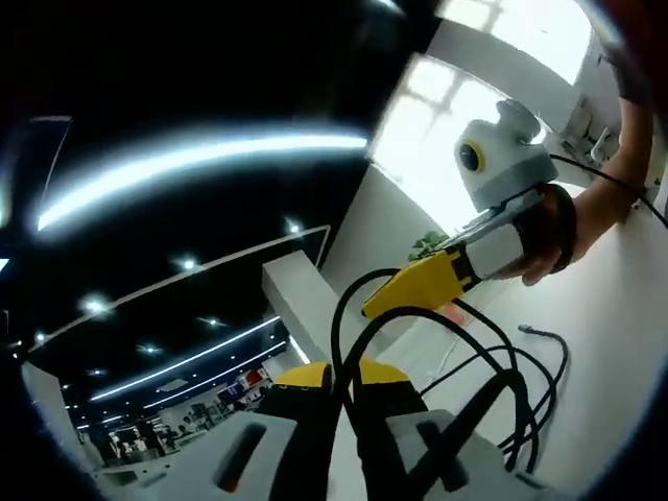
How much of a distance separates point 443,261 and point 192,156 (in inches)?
80.19

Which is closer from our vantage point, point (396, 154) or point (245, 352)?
point (396, 154)

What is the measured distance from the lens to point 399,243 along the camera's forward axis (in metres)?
2.949

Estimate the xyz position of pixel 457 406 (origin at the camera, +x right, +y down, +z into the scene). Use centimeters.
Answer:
(13.5, 17.6, 18.4)

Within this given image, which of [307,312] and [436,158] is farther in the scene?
[307,312]

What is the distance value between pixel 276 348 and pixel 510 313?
5.620 meters

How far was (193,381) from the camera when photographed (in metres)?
3.837

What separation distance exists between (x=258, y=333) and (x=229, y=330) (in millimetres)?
981

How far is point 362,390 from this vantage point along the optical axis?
0.071 meters

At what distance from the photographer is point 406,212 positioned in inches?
106.81

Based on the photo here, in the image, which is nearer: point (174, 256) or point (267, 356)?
point (174, 256)

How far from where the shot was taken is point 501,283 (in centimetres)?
44.9

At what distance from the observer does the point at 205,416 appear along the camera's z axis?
3232 millimetres

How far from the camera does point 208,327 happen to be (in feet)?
11.526

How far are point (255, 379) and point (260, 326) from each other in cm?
143.6

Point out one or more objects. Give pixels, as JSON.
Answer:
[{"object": "white desktop", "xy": [617, 343]}]

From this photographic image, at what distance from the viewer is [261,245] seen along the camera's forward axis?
289.0 cm

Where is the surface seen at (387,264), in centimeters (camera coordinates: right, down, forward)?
(69.5, 15.1, 321.2)
